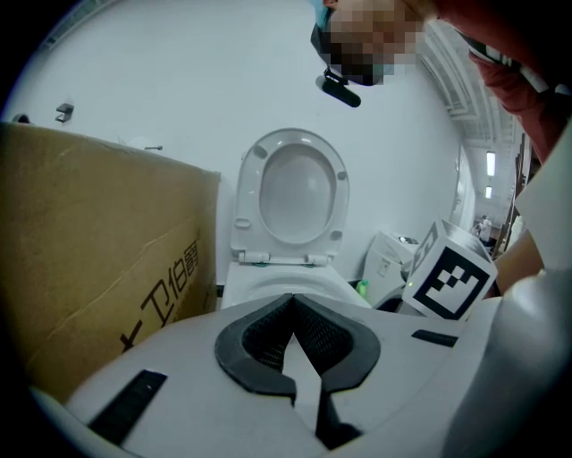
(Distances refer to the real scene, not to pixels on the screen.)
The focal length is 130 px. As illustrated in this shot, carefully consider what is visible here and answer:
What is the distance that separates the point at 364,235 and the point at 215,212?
2.769 feet

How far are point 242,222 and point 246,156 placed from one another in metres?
0.172

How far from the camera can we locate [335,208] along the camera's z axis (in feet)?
1.344

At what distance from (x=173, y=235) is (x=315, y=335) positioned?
279 mm

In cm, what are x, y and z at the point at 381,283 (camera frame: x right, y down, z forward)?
(52.7, 31.5, 64.5)

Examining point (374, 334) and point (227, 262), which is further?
point (227, 262)

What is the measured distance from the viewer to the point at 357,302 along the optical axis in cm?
29.7

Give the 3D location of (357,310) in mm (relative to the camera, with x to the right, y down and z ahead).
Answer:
(42, 50, 69)

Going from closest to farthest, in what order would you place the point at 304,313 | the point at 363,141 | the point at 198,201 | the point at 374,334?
the point at 374,334, the point at 304,313, the point at 198,201, the point at 363,141

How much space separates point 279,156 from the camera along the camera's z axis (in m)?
0.347

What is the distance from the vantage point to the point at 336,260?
0.807 metres

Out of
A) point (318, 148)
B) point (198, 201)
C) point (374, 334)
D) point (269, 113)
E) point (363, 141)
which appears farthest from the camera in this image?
point (363, 141)

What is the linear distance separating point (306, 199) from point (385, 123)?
0.813 m

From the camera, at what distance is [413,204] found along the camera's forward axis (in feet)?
2.743

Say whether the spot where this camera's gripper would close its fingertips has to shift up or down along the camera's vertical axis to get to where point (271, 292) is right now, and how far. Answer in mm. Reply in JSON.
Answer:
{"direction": "down", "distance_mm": 145}

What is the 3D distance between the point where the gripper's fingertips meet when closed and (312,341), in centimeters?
4.4

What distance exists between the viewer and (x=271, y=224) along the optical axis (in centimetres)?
37.6

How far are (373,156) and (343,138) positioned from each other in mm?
224

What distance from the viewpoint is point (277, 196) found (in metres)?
0.372

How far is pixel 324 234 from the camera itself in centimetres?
41.8

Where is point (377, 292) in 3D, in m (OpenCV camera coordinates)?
(0.520, 0.376, 0.658)

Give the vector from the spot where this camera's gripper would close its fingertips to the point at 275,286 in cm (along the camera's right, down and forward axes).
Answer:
(-4.6, 13.2, 29.1)

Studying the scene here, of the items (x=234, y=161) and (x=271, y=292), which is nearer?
(x=271, y=292)

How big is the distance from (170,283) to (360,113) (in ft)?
3.363

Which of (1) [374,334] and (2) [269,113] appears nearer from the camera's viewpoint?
(1) [374,334]

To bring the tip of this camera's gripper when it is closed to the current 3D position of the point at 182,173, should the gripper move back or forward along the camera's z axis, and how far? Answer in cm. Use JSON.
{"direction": "forward", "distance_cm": 9.7}

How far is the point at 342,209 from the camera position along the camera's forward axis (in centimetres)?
41.7
